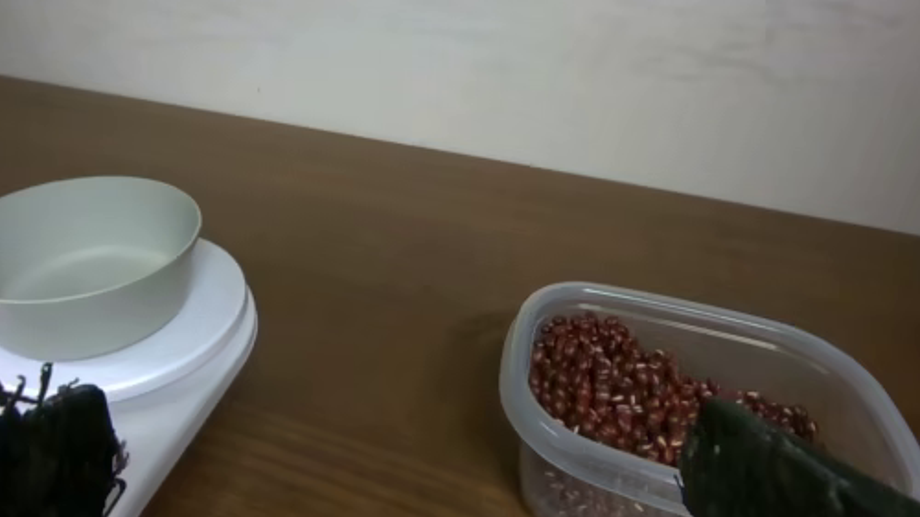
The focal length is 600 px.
- Measure the sideways offset of the bowl located at (63, 262) from the jaws. (Unit: meters) Leave out the unit. Use signs: + is left.
= +0.203
- How far do I need to slide sideways to line up with the white scale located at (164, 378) in meters? Leave out the unit. Use signs: + is left.
= +0.119
- Project the fingertip-to-white scale vector onto the approach axis: how long is it in meters? Leave out the unit.
= 0.155
- Report the distance the bowl located at (63, 262) lies ahead of the fingertips along the gripper's heading. (Unit: meters) Leave out the unit.
= 0.228
